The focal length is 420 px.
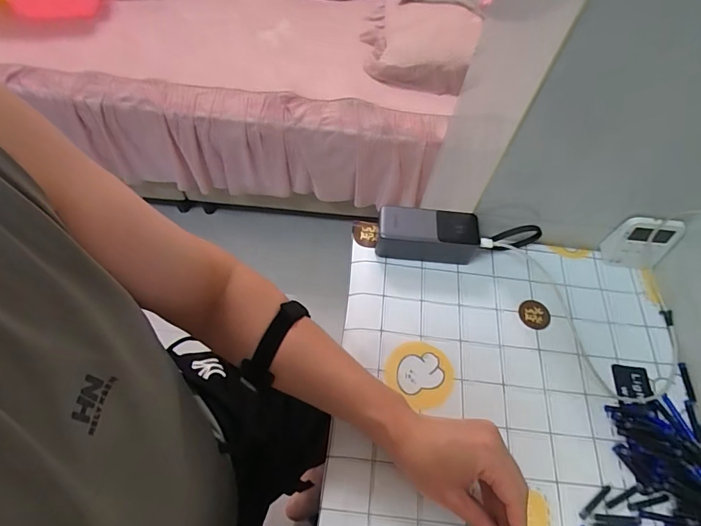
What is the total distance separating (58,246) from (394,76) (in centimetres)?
104.8

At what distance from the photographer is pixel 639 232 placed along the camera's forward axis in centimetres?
54.3

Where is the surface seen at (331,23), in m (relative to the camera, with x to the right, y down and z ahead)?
(-0.056, -0.715, 1.250)

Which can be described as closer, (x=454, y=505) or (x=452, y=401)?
(x=454, y=505)

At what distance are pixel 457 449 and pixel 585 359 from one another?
251 mm

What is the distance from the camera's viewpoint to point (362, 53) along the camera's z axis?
1200 mm

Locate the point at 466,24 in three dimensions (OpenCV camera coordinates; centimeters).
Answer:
(30.4, -62.4, 109.5)

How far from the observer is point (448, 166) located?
1066 millimetres

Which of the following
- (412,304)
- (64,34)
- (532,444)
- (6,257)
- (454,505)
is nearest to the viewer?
(6,257)

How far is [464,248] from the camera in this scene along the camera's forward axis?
54.0 cm

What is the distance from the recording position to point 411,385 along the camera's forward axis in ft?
1.586

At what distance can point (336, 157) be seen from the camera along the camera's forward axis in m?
1.082

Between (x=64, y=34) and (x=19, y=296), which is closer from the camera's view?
(x=19, y=296)

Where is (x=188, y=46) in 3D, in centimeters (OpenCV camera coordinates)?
(-47.3, -63.3, 122.2)

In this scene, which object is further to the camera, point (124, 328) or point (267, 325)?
point (267, 325)

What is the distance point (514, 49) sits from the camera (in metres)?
1.105

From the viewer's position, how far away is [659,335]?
0.537 metres

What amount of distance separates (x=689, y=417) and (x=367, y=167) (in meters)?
0.835

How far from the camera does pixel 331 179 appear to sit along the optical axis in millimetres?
1149

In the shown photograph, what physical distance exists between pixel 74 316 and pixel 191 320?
170 millimetres

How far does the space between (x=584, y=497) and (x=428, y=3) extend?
124.1cm

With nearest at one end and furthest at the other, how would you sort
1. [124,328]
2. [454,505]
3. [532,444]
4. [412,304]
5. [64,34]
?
[124,328], [454,505], [532,444], [412,304], [64,34]

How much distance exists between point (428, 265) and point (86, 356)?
415 mm
